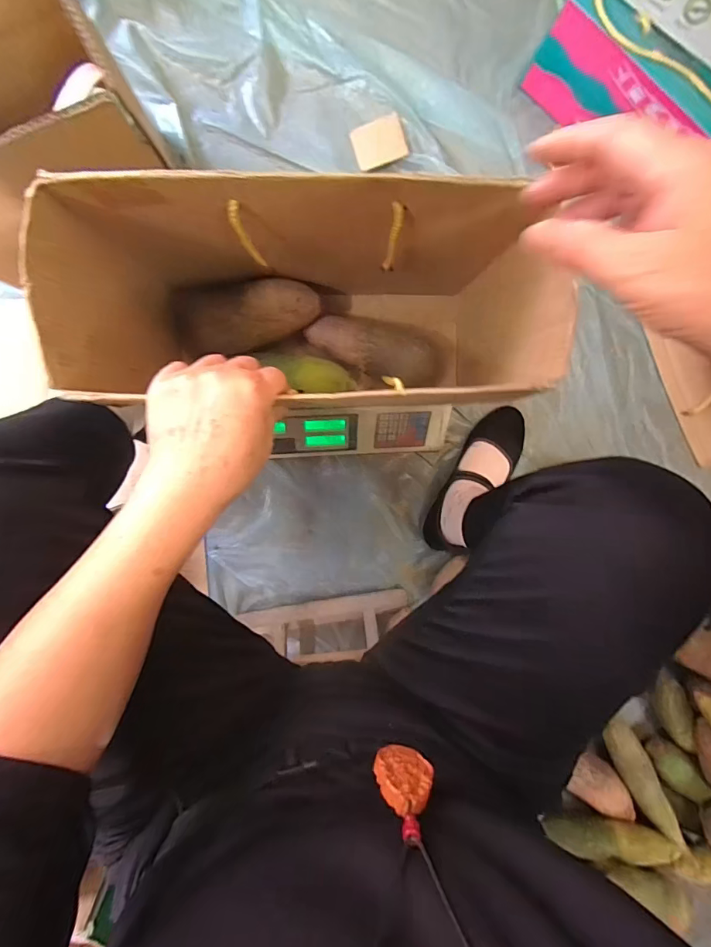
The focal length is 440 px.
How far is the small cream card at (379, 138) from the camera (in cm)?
63.7
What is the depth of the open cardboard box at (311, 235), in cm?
43.5
